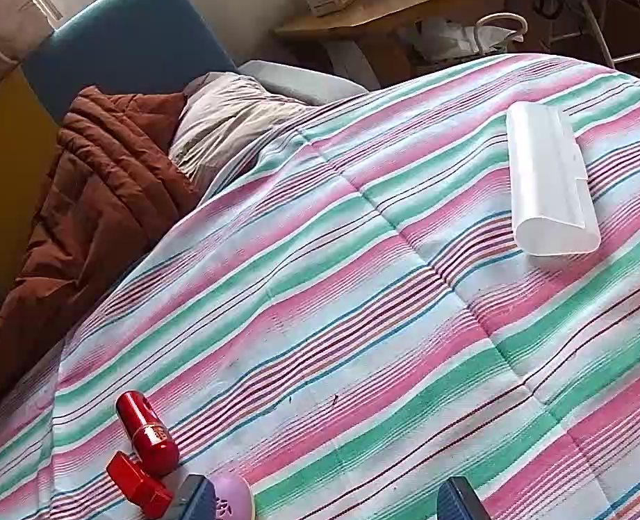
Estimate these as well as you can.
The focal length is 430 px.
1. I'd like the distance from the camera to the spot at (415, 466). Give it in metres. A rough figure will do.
roughly 0.17 m
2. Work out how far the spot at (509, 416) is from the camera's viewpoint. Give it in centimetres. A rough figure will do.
roughly 17 cm
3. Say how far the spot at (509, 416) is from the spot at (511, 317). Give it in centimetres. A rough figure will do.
roughly 6 cm
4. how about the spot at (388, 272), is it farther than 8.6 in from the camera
yes
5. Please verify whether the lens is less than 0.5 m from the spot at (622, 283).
yes
